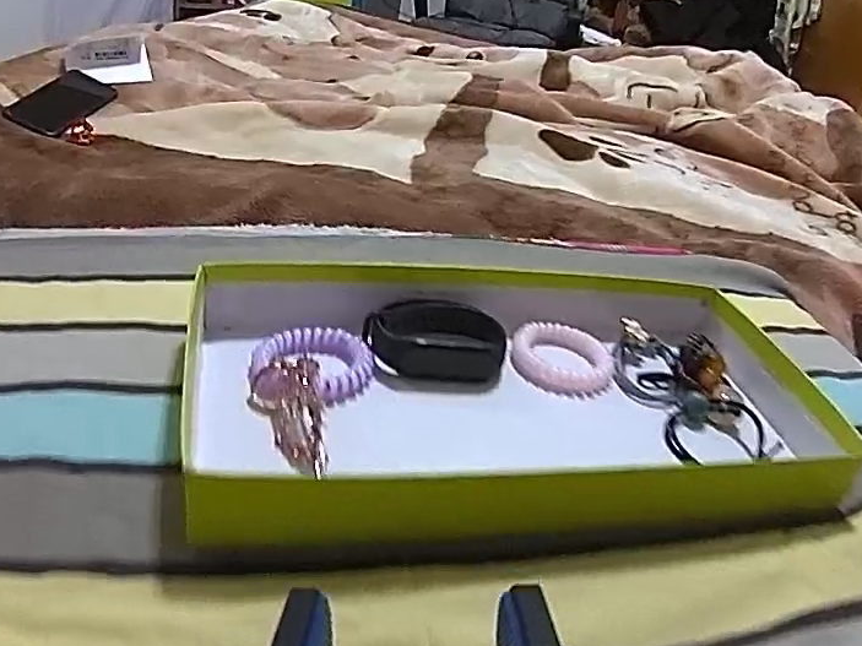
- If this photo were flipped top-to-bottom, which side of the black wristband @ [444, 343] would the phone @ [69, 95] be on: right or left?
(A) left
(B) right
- A
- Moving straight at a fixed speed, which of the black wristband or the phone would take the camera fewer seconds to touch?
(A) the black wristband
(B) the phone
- A
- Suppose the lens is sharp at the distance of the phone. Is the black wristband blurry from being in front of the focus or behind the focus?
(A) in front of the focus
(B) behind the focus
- A
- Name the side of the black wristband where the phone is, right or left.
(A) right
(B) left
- B
